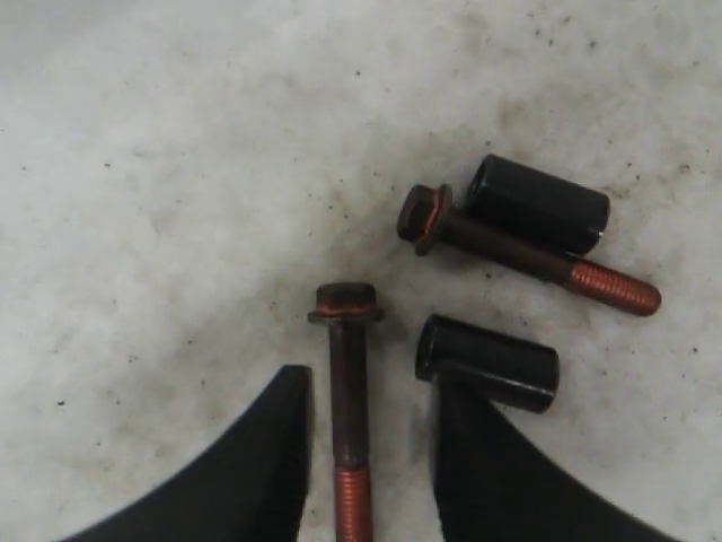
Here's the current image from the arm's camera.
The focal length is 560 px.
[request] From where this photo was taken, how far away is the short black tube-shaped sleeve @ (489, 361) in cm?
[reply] The depth is 14.0 cm.
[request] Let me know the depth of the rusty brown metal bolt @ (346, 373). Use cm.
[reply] The rusty brown metal bolt @ (346, 373) sits about 14.3 cm away.
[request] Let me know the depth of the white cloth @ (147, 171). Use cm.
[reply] Around 15.5 cm.
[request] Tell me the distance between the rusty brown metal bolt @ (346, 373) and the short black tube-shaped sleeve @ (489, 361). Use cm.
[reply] Somewhere around 3.6 cm.
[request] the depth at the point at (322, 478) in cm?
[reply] 15.1 cm.
